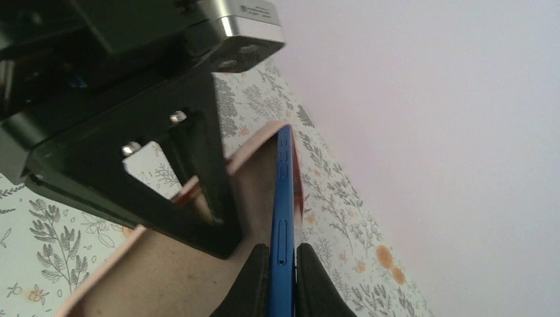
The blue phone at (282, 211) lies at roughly 0.104 m from the camera.
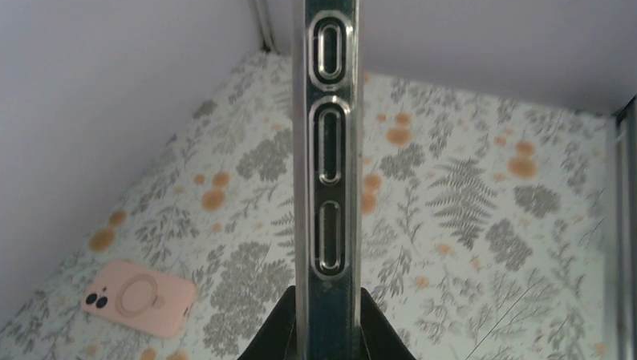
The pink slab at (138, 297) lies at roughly 0.467 m from the camera.
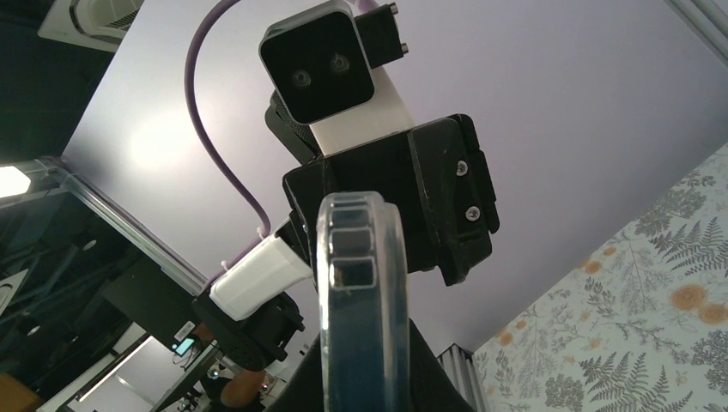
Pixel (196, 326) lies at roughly 0.932 m from the camera.
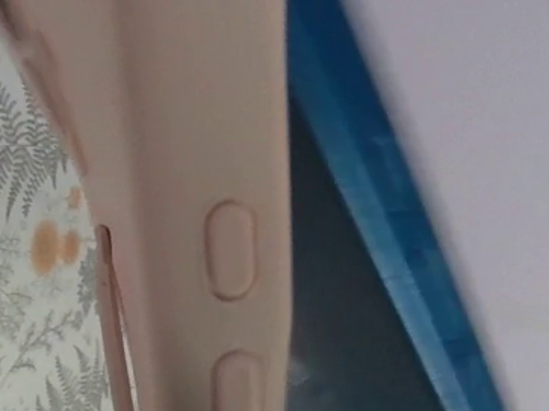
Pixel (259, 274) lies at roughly 0.050 m from the camera.
